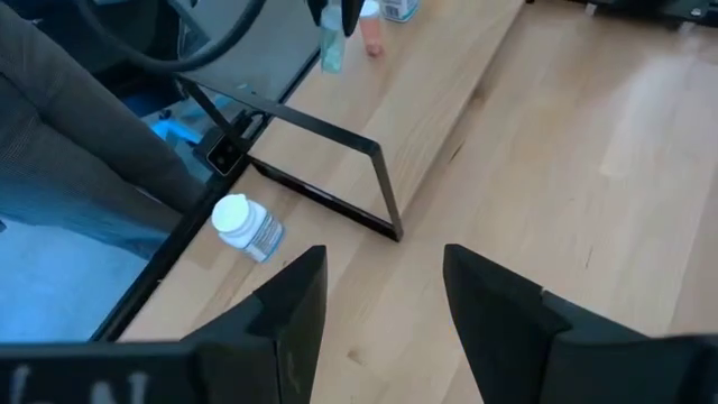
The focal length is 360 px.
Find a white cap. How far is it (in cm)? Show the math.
Position in the image: (230, 212)
Edge pixels: (212, 213), (248, 213)
Size in the image = 248 - 212 = 36 px
Real size ≈ 3.6 cm
Distance from the camera = focal length * real size / size in the image = 360 * 3.6 / 36 = 36.0 cm
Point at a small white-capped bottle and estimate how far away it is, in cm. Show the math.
Position in the image: (250, 229)
Edge pixels: (234, 246), (260, 204)
Size in the image = sqrt((260 - 234)^2 + (246 - 204)^2) = 49 px
Real size ≈ 4.9 cm
Distance from the camera = focal length * real size / size in the image = 360 * 4.9 / 49 = 36.0 cm
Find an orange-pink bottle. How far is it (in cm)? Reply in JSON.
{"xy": [370, 17], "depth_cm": 41.2}
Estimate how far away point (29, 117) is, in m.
0.692
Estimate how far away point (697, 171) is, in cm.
36.4
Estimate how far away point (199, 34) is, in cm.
125.7
